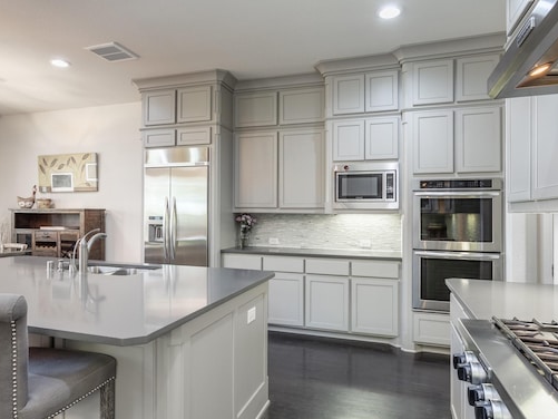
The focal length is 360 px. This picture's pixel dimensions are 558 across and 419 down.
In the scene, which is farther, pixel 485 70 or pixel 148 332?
pixel 485 70

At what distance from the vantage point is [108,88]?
4696 millimetres

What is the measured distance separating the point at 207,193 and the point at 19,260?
189 centimetres

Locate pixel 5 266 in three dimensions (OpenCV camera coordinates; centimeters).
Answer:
(-213, 45, 277)

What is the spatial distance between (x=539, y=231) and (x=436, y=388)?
5.05 ft

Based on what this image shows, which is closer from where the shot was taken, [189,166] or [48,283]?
[48,283]

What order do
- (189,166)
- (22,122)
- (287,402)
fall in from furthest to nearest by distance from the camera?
(22,122), (189,166), (287,402)

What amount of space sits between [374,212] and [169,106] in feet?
8.83

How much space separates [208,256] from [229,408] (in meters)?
2.29

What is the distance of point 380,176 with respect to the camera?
12.5ft

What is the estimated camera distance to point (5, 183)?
6.01m

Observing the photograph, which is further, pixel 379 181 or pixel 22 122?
pixel 22 122

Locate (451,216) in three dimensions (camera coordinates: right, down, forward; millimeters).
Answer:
(1637, 67, 3528)

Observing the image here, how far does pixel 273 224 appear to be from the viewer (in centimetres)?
470

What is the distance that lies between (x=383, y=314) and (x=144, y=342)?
2.97 meters

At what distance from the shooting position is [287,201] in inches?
170

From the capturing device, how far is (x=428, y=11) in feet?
9.54

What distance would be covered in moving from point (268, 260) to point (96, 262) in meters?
1.81

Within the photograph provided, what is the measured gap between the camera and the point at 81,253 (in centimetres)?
254

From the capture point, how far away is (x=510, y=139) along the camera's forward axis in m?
2.16

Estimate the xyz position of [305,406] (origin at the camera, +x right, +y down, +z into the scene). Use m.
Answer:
(0.18, 1.37, 2.59)

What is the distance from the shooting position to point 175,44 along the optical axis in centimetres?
341

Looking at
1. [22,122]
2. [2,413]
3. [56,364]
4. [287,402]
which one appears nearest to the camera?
[2,413]
